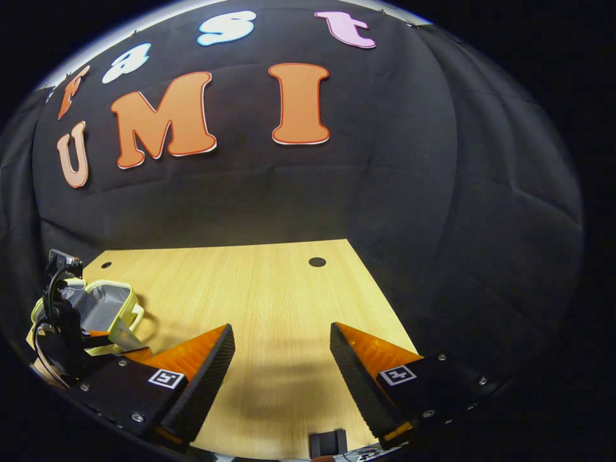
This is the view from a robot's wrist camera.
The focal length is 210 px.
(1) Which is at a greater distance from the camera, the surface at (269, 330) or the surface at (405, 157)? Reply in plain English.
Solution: The surface at (405, 157) is the farther one.
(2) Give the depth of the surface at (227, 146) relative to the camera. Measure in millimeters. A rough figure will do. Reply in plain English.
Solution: It's about 518 mm away.
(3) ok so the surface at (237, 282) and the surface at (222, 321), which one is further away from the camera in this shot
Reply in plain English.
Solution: The more distant is the surface at (237, 282).
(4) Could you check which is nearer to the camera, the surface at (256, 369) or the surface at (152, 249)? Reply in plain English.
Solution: That's the surface at (256, 369).
